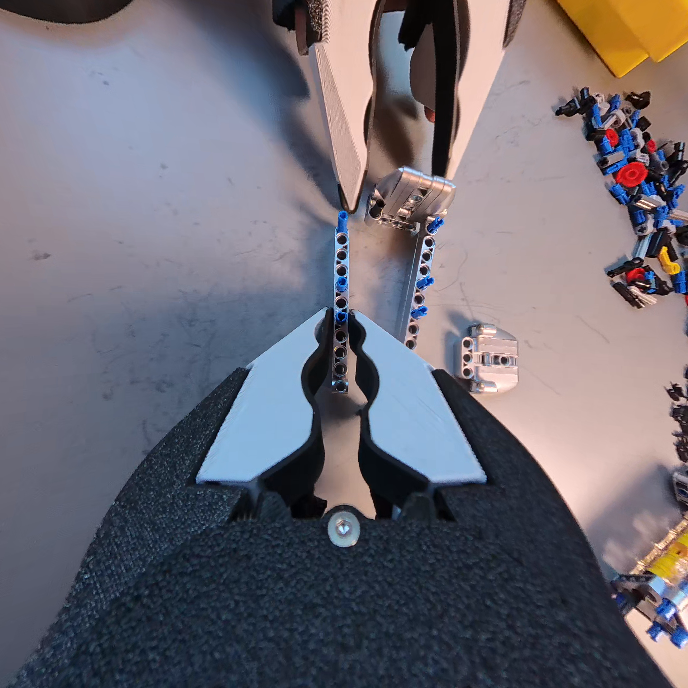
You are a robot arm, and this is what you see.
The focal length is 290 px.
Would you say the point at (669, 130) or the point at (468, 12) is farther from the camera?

The point at (669, 130), it's more distant.

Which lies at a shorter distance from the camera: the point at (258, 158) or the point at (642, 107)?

The point at (258, 158) is in front.

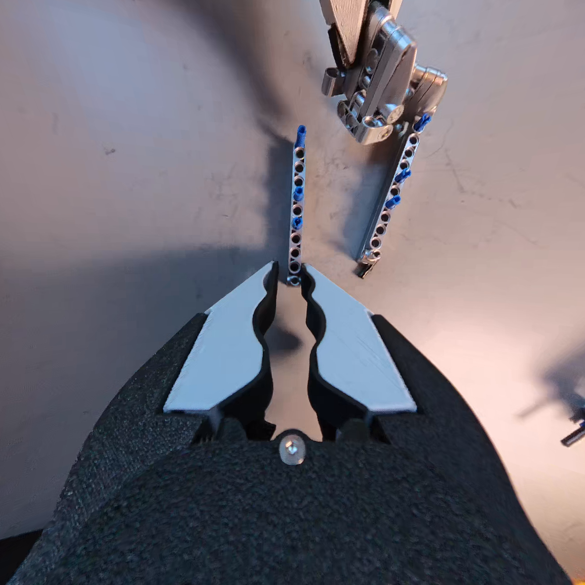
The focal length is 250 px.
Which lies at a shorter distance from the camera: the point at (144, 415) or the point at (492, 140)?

The point at (144, 415) is in front.

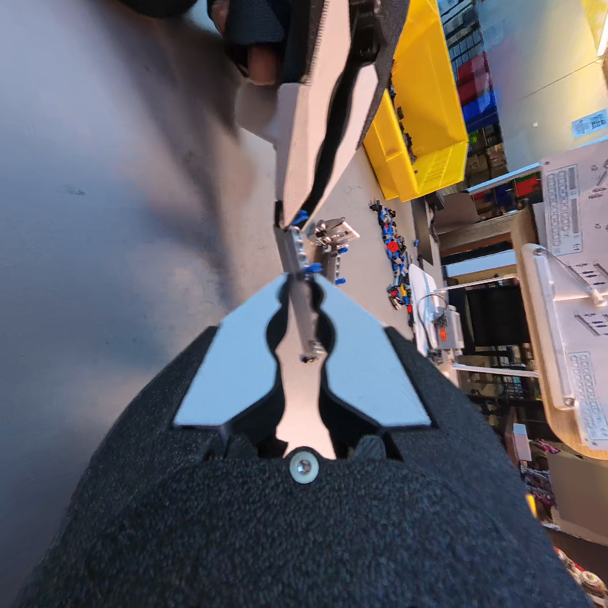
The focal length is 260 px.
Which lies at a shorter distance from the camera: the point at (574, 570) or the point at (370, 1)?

The point at (370, 1) is in front.

